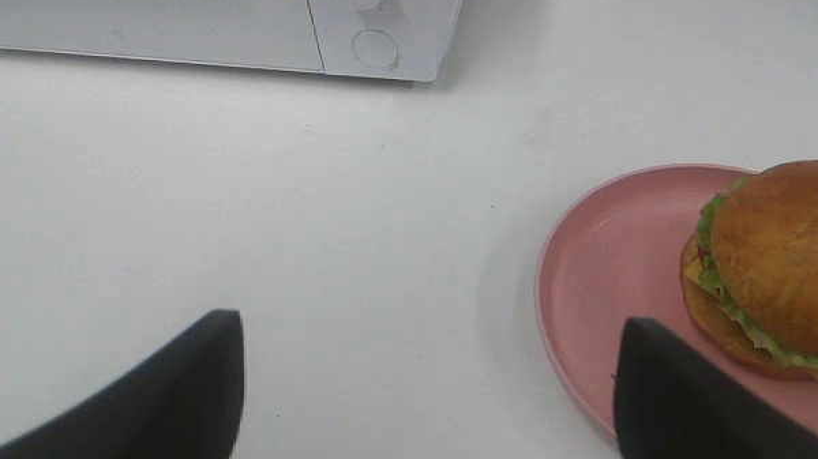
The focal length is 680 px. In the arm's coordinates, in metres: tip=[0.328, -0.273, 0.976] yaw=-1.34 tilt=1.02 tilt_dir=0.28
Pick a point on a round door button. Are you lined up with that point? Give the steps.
Round door button: pixel (374, 46)
Going straight down, the gripper lands: below the image
Error right in the image ≈ -0.057 m
Error up in the image ≈ 0.351 m
Image right, in the arm's axes = (cos(yaw), sin(yaw)) = (cos(-1.34), sin(-1.34)) = (0.229, -0.973)
Image up, in the arm's axes = (-sin(yaw), cos(yaw)) = (0.973, 0.229)
Move = error right × image right + error up × image up = -0.057 × (0.229, -0.973) + 0.351 × (0.973, 0.229) = (0.328, 0.136) m
New position = tip + move = (0.328, -0.273) + (0.328, 0.136) = (0.656, -0.137) m
Distance to move = √(0.328² + 0.136²) = 0.355 m
Lined up (within 0.02 m)? 0.355 ≥ 0.02, so no
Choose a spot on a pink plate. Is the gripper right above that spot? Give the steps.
Pink plate: pixel (610, 256)
Going straight down, the gripper lands: below the image
Error right in the image ≈ 0.093 m
Error up in the image ≈ 0.170 m
Image right, in the arm's axes = (cos(yaw), sin(yaw)) = (cos(-1.34), sin(-1.34)) = (0.229, -0.973)
Image up, in the arm's axes = (-sin(yaw), cos(yaw)) = (0.973, 0.229)
Move = error right × image right + error up × image up = 0.093 × (0.229, -0.973) + 0.170 × (0.973, 0.229) = (0.187, -0.052) m
New position = tip + move = (0.328, -0.273) + (0.187, -0.052) = (0.515, -0.325) m
Distance to move = √(0.187² + (-0.052)²) = 0.194 m
Lined up (within 0.02 m)? 0.194 ≥ 0.02, so no
